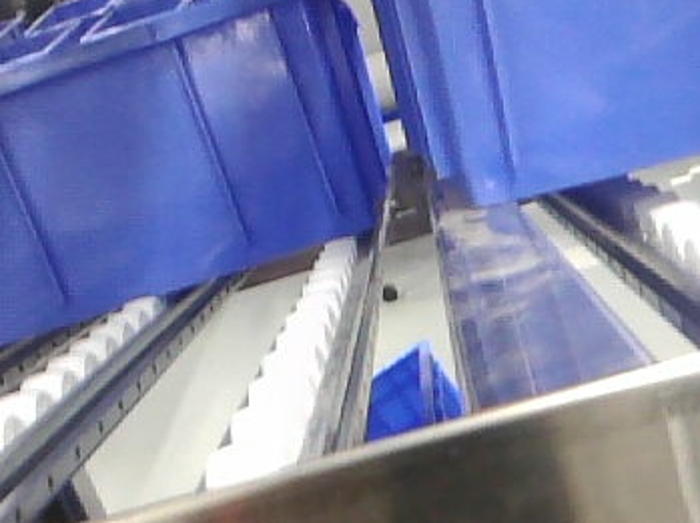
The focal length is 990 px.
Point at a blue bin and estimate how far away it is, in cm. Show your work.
Pixel: (195, 145)
Opposite edges: (81, 42), (161, 292)
Span in pixels = √((161 − 81)² + (292 − 42)²) = 262 px
Actual span ≈ 17.9 cm
Depth = focal length × actual span ÷ span in pixels = 990 × 17.9 ÷ 262 = 67.6 cm
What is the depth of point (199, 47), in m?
0.65
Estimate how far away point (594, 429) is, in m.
0.19
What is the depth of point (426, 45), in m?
0.49
